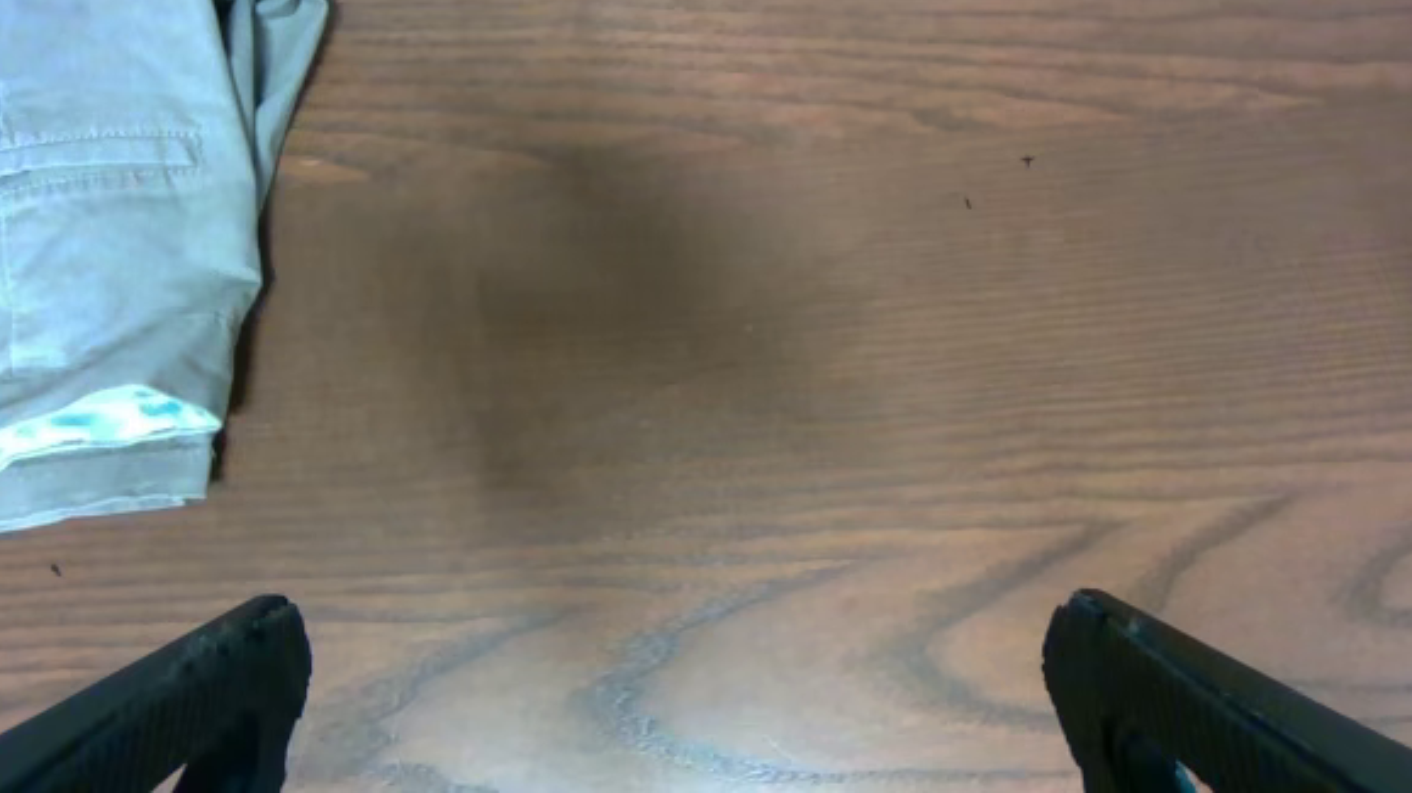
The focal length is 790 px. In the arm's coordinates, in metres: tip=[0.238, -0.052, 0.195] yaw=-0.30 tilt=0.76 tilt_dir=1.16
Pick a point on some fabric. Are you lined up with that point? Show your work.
Fabric: pixel (108, 40)
Spot straight below the gripper: (619, 608)
Error right in the image ~ -0.198 m
Error up in the image ~ 0.199 m
Image right, in the arm's axes = (cos(yaw), sin(yaw)) = (cos(-0.30), sin(-0.30)) = (0.955, -0.296)
Image up, in the arm's axes = (-sin(yaw), cos(yaw)) = (0.296, 0.955)
Move = error right * image right + error up * image up = -0.198 * (0.955, -0.296) + 0.199 * (0.296, 0.955) = (-0.130, 0.249) m
Target = tip + move = (0.238, -0.052) + (-0.130, 0.249) = (0.108, 0.197) m
Length of the move = sqrt((-0.130)**2 + 0.249**2) = 0.281 m
Lined up (within 0.02 m)? 0.281 >= 0.02, so no
